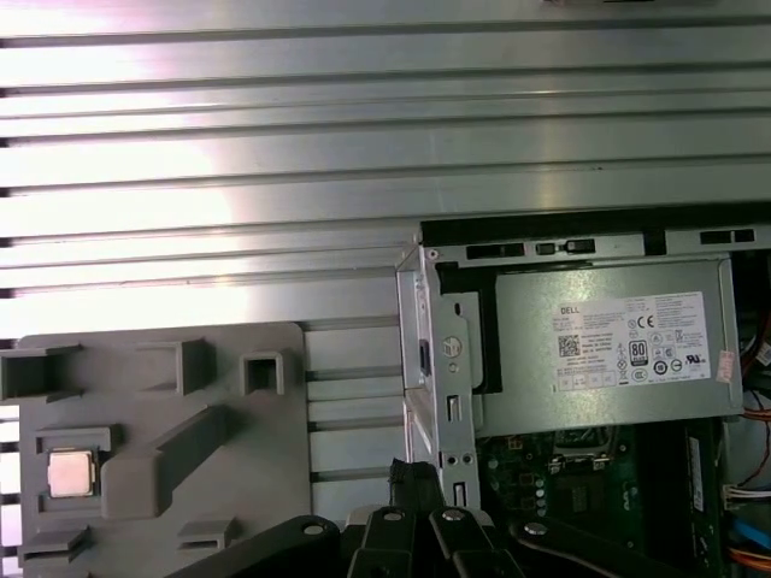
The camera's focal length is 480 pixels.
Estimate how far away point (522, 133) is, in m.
0.392
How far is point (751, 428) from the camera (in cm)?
38.5
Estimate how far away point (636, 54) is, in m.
0.399
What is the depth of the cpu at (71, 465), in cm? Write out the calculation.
Real size ≈ 3.4 cm
Edge pixels: (71, 449), (71, 496)
Apparent size = 496 - 449 = 47 px
Depth = focal length * real size / apparent size = 480 * 3.4 / 47 = 34.7 cm
